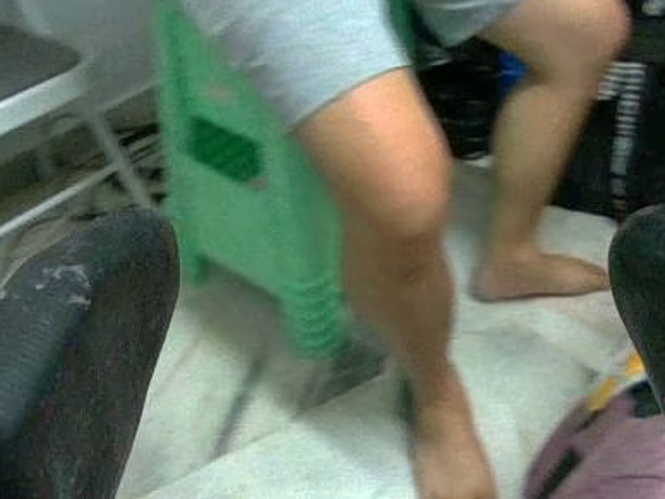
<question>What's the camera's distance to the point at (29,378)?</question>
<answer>The camera is 6.2 centimeters from the point at (29,378).</answer>
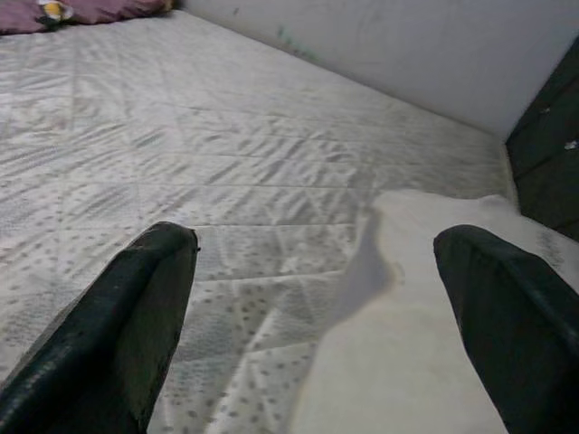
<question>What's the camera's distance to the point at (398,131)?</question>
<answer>The camera is 100.9 centimeters from the point at (398,131).</answer>
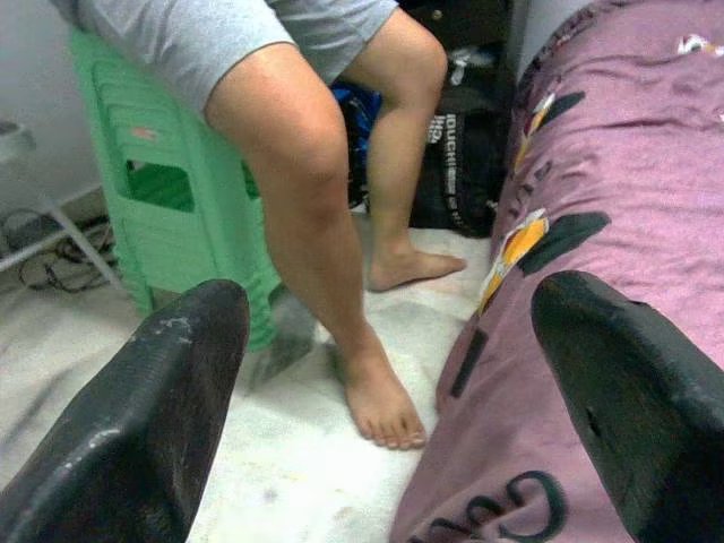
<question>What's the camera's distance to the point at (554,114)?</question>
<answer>The camera is 79.7 centimeters from the point at (554,114).</answer>
